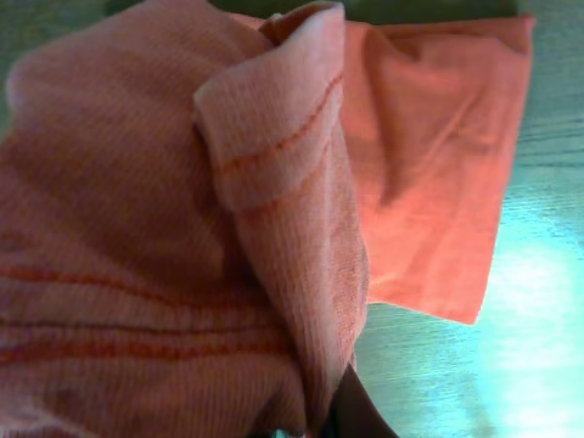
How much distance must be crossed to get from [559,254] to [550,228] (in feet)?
0.082

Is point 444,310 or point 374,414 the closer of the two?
point 374,414

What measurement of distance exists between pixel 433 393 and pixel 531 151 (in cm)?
21.4

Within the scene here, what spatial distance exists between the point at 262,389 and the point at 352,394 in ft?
0.051

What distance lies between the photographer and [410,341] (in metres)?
0.305

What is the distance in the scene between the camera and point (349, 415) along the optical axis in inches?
2.35

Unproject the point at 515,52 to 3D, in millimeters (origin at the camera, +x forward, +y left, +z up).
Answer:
(208, -121, 90)

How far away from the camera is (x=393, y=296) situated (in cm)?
28.0

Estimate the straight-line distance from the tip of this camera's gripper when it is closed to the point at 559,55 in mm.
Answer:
226

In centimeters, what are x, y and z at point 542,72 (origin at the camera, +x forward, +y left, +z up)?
(21.7, -14.1, 8.3)

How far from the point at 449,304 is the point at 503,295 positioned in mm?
43

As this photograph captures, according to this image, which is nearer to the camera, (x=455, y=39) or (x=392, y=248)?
(x=455, y=39)

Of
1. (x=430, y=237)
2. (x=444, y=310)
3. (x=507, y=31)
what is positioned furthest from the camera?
(x=444, y=310)

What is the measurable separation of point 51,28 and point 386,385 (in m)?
0.336

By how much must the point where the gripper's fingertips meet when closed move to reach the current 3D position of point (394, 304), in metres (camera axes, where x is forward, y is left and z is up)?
(0.189, -0.073, -0.028)

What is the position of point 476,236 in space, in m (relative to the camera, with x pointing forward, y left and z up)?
(0.257, -0.122, -0.012)

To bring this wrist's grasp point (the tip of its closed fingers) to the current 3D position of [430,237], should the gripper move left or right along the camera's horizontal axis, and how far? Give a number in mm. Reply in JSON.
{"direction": "right", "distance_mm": 90}

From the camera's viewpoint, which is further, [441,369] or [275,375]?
[441,369]

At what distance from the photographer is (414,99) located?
0.219 m

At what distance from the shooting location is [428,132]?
0.228 metres

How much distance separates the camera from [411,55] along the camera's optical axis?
0.209 metres

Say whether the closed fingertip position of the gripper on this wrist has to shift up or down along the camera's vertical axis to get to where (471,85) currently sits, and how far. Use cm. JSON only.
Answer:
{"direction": "up", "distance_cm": 10.8}

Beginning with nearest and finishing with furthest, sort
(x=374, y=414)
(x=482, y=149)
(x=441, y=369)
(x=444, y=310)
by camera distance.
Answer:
(x=374, y=414)
(x=482, y=149)
(x=444, y=310)
(x=441, y=369)

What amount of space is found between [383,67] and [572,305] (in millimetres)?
233

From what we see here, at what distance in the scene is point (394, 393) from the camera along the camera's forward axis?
33.2 centimetres

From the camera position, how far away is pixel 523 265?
0.898 ft

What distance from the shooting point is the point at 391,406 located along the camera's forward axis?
33.9 centimetres
